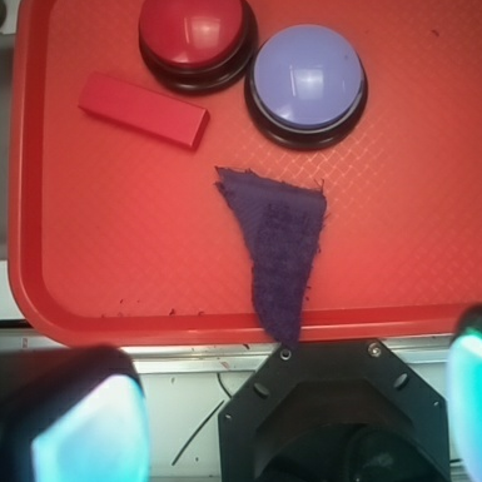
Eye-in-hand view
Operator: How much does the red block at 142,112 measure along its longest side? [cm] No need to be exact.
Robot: 9 centimeters
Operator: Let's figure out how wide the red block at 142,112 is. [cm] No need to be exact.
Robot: 3 centimeters
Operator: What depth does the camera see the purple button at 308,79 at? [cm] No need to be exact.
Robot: 27 centimeters
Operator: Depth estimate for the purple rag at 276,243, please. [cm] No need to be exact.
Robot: 28 centimeters
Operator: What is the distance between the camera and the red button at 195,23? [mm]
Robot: 274 millimeters
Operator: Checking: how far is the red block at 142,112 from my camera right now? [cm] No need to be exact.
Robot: 29 centimeters
